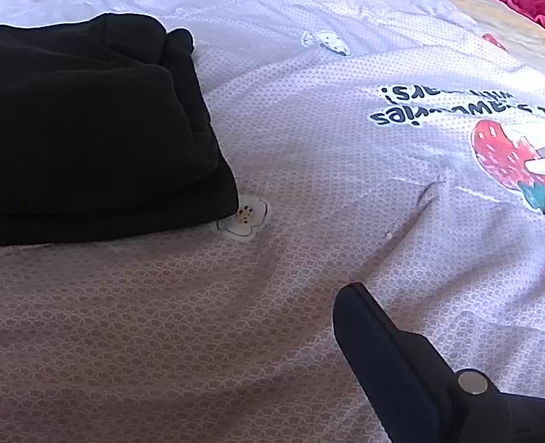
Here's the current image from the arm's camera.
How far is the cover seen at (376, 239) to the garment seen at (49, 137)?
Roughly 7.2 in in a straight line.

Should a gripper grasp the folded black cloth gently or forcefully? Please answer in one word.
Gently

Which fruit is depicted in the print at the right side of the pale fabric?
The print depicts a red strawberry.

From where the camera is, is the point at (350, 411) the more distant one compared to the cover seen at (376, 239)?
No

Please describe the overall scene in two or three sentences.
A folded black cloth item rests on a pale, printed fabric that covers most of the view. Part of a dark gripper extends in from the lower right, and a bright pinkish-red material is partly visible in the upper right corner.

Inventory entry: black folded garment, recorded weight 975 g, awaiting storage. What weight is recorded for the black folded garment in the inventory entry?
975 g

